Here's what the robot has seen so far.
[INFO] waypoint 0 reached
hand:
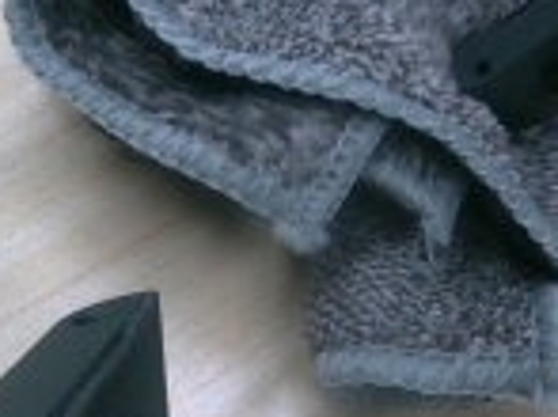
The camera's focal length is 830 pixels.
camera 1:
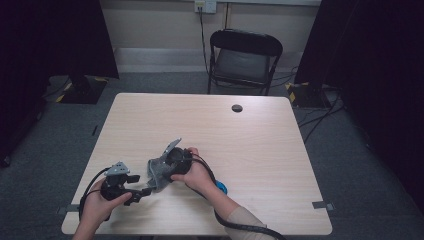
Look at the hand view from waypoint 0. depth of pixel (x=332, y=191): 114 mm
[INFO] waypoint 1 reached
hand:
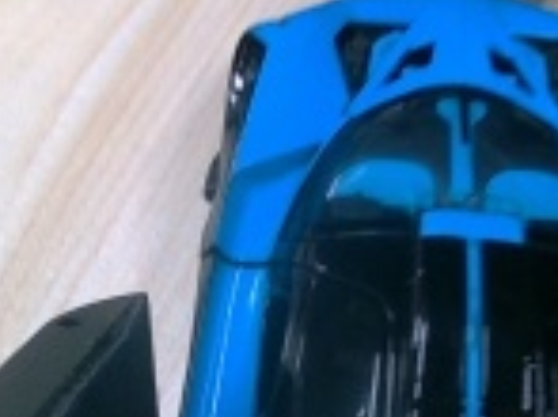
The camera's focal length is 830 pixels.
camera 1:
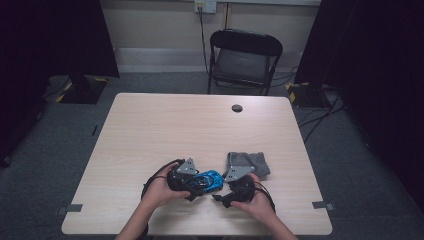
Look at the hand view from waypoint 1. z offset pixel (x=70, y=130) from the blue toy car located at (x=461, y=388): 72 mm
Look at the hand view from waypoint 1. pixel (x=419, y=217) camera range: 88 mm
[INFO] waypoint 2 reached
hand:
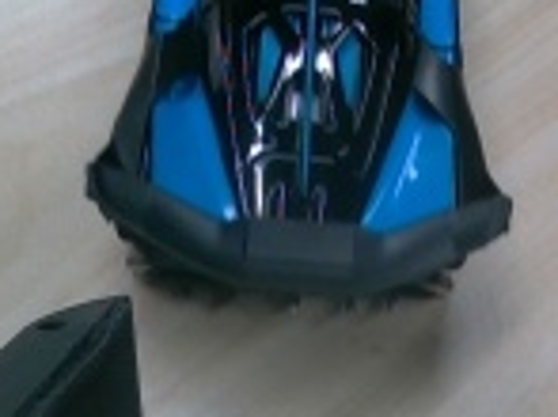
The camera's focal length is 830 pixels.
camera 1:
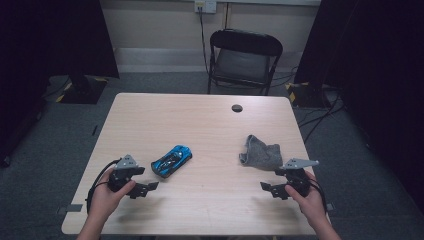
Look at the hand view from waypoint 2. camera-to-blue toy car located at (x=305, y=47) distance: 155 mm
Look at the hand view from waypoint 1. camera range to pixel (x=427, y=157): 94 mm
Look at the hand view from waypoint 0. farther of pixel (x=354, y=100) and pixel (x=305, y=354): pixel (x=305, y=354)
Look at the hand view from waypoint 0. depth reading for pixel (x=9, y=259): 142 mm
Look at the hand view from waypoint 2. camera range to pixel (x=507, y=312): 161 mm
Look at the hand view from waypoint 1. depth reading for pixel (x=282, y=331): 84 mm
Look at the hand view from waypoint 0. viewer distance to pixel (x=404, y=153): 121 mm
